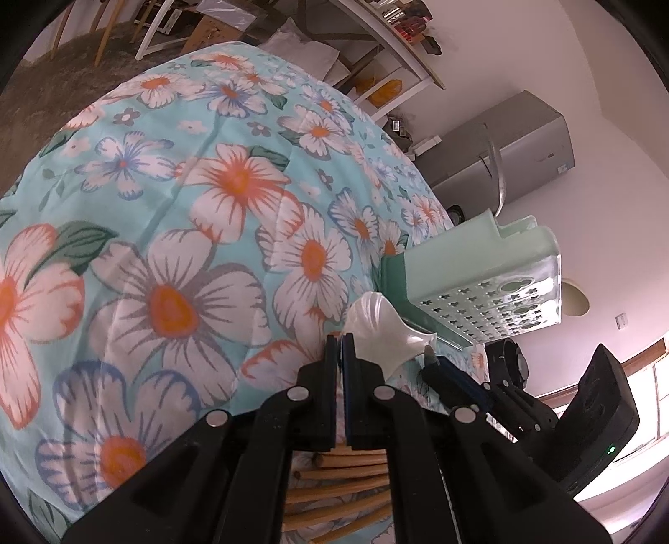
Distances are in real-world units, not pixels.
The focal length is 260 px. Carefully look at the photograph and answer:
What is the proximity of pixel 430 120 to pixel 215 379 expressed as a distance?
238.6 cm

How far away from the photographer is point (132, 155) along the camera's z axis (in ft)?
0.258

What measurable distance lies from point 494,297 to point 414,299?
65 mm

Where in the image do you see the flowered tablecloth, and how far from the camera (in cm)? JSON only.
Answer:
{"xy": [176, 201], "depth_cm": 8.6}

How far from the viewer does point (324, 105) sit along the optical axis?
0.220 m

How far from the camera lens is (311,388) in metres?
0.078

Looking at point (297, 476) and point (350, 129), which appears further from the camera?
point (350, 129)

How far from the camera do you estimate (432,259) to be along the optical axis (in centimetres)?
18.3

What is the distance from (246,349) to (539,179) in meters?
2.441

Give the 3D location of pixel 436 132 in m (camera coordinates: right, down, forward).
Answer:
(0.908, -1.325, 1.881)

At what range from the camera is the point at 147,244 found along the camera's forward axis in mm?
69

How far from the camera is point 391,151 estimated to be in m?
0.310

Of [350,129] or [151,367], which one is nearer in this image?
[151,367]

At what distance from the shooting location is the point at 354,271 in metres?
0.148

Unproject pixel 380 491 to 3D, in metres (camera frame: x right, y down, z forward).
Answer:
(0.026, 0.120, 0.109)

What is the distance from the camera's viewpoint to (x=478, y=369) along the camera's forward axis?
1.005 feet

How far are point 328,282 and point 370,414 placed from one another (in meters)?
0.074
